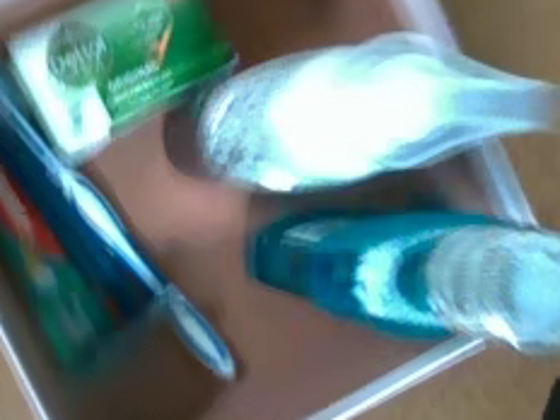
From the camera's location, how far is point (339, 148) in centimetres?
24.6

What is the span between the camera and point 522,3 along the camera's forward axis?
412mm

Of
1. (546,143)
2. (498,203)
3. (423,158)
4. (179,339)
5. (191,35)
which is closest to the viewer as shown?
(423,158)

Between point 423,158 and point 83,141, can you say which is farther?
point 83,141

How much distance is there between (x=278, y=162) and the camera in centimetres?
26.2

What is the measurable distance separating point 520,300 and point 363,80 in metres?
0.072

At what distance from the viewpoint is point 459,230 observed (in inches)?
9.50

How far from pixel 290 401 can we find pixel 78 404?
0.100 meters

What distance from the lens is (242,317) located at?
0.373 meters

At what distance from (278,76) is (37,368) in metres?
0.147

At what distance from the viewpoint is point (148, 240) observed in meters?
0.360

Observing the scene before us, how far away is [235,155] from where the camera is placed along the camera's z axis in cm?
27.0

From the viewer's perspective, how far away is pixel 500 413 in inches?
16.26

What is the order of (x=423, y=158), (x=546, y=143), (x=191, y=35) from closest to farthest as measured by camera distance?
(x=423, y=158) → (x=191, y=35) → (x=546, y=143)

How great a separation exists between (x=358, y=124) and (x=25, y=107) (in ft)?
0.519

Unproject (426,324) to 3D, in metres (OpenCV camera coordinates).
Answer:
(0.042, 0.034, 0.253)

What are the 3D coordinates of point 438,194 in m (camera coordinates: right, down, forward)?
(0.064, -0.007, 0.348)

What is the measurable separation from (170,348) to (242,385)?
3.6cm

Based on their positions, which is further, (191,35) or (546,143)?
(546,143)

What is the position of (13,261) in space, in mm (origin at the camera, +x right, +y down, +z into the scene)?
(-116, 23, 329)

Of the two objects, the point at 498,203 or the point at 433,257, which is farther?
the point at 498,203

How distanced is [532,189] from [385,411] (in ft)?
0.429

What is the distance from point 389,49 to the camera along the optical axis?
0.222 metres
